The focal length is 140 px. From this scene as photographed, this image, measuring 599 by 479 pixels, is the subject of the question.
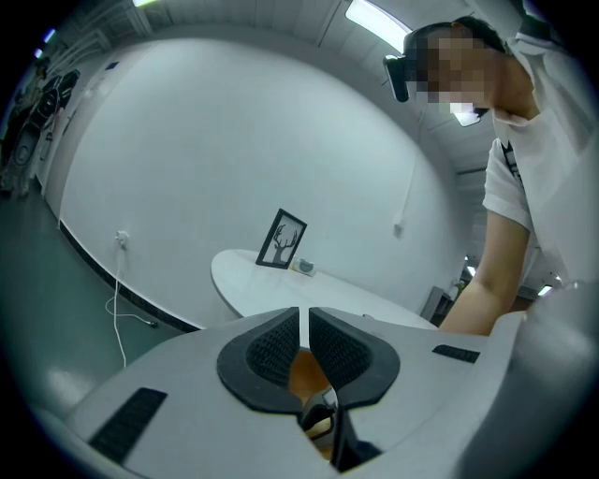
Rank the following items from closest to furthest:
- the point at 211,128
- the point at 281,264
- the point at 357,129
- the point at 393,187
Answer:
1. the point at 281,264
2. the point at 211,128
3. the point at 357,129
4. the point at 393,187

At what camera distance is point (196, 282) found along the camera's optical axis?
0.700 metres

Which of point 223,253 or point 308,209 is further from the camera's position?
point 308,209

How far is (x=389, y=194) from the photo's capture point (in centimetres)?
94.6

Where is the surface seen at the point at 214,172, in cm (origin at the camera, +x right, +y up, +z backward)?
(-48.0, 36.6, -66.5)

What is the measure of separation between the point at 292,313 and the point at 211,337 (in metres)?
0.055

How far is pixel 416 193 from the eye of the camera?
1024 mm

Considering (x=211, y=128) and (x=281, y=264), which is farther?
(x=211, y=128)

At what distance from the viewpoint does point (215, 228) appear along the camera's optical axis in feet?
2.305

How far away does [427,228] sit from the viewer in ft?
3.647

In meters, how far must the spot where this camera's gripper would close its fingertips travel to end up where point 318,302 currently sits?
0.308

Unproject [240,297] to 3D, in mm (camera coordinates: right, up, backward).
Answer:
(-113, -108, -235)

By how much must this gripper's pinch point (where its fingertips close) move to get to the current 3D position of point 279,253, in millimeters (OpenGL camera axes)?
(-92, 0, -407)

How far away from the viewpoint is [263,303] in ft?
0.840

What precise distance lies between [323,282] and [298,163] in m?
0.670

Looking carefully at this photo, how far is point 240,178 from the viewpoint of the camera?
27.66 inches

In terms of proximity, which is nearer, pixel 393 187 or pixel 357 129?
pixel 357 129

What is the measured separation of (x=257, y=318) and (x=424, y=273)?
5.678 ft

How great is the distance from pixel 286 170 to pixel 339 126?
507 millimetres

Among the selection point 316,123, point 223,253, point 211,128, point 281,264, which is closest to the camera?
point 223,253

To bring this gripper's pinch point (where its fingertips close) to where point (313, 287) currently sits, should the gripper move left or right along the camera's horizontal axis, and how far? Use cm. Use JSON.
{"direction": "right", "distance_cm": 3.3}

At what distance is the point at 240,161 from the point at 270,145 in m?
0.194

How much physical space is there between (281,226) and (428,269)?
1.624 m

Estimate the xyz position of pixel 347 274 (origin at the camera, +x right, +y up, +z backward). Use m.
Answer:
(0.314, -0.246, -0.927)

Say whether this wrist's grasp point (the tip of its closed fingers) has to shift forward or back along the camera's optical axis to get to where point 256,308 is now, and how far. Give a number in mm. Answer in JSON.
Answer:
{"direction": "forward", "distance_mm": 120}

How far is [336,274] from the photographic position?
2.969 ft

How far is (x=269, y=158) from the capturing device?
72.5 cm
